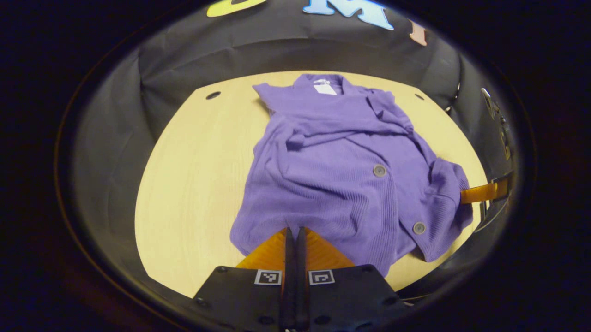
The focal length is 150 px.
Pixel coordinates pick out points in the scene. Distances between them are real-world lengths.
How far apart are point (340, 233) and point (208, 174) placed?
23.0 cm

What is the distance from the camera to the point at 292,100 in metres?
0.285

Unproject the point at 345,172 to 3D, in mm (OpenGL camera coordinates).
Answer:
(74, -5, -212)

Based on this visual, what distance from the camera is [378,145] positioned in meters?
0.243

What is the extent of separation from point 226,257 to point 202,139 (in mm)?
266

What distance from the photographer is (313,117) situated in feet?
0.797

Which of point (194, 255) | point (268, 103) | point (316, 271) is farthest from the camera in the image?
point (268, 103)

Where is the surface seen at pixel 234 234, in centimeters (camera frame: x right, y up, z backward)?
(-7.8, -9.4, -16.0)

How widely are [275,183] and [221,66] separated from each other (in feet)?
2.052

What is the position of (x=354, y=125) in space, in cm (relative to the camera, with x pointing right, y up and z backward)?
(10.7, 9.0, -24.4)

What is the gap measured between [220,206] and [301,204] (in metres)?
0.121

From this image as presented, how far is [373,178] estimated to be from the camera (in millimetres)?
202

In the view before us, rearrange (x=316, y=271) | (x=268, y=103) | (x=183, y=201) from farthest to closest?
(x=268, y=103), (x=183, y=201), (x=316, y=271)

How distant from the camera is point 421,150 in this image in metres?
0.237

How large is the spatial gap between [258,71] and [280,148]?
532 mm

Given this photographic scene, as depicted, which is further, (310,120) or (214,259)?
(310,120)

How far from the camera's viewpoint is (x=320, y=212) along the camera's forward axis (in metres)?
0.179

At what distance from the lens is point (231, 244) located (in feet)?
0.533

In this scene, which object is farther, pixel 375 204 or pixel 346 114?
pixel 346 114

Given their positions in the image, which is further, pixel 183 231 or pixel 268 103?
pixel 268 103

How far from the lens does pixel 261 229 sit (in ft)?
0.538

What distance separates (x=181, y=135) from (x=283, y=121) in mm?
274

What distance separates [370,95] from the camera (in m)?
0.305
